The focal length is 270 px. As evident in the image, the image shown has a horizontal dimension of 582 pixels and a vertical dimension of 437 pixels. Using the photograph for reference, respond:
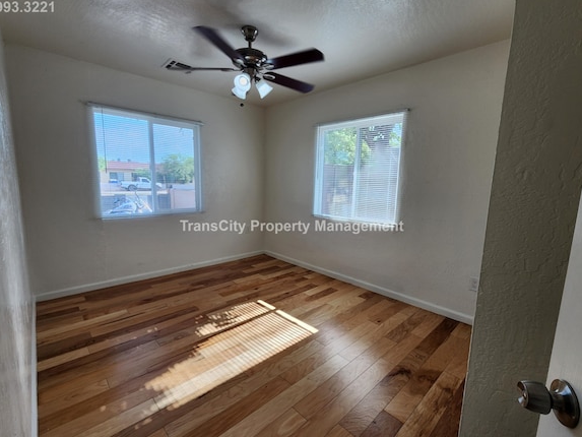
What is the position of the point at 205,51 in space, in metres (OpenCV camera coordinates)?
(-0.76, -1.49, 2.44)

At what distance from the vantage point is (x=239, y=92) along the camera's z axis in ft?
7.36

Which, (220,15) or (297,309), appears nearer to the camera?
(220,15)

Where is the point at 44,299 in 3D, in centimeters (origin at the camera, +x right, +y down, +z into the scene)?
(-250, 82, 269)

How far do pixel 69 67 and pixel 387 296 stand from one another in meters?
4.03

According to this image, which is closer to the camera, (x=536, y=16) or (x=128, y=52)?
(x=536, y=16)

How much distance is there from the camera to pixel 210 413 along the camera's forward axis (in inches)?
56.7

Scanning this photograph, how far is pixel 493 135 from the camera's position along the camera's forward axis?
7.30 ft

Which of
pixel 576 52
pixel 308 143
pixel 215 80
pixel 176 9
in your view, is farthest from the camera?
pixel 308 143

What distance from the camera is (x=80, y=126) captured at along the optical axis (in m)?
2.76

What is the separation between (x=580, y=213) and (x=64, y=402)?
2293mm

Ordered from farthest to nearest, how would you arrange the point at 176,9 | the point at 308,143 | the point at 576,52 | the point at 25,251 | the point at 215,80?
the point at 308,143
the point at 215,80
the point at 25,251
the point at 176,9
the point at 576,52

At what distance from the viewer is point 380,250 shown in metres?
3.05

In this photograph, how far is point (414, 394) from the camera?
62.9 inches

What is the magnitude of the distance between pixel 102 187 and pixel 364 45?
2.99m

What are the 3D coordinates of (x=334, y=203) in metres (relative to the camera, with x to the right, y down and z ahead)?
(0.57, -0.19, 3.51)

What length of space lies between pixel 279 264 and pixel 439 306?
2.20 meters

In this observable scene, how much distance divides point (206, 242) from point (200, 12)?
107 inches

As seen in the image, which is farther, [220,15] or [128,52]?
[128,52]

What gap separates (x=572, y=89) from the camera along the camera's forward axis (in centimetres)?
67

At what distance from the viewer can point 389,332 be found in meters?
2.27

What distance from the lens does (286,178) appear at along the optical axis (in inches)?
160

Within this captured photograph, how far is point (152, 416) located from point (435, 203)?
8.99 feet
